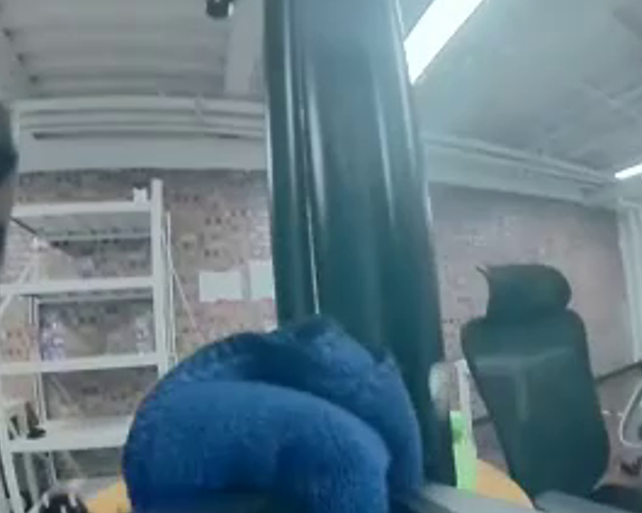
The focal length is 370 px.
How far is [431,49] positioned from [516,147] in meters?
2.423

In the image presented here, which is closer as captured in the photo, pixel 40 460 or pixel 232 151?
pixel 40 460

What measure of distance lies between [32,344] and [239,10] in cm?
242.4

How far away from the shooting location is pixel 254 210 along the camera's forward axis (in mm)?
2813

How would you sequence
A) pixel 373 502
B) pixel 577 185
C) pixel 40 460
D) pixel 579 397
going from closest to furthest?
pixel 373 502
pixel 579 397
pixel 40 460
pixel 577 185

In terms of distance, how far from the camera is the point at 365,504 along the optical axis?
78mm

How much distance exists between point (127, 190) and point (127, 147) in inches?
13.18

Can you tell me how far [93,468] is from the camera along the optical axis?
2.070m

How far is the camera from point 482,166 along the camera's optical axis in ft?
11.713

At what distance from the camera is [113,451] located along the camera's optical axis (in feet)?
7.010

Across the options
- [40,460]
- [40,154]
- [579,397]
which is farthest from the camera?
[40,154]

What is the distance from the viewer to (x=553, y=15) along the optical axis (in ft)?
5.803

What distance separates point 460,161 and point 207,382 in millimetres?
3799

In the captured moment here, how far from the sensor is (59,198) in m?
2.416

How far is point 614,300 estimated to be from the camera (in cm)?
403.2

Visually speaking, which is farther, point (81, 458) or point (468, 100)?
point (468, 100)

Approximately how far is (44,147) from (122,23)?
3.619ft

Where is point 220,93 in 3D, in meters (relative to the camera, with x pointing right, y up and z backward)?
(-0.805, 1.295, -2.818)

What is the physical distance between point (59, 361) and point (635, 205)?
19.333 feet

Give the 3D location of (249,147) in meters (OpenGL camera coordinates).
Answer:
(-0.570, 0.868, -2.888)

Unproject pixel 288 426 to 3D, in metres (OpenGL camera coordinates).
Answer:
(-0.009, -0.043, -0.087)

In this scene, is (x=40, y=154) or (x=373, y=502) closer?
(x=373, y=502)

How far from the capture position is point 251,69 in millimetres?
2261
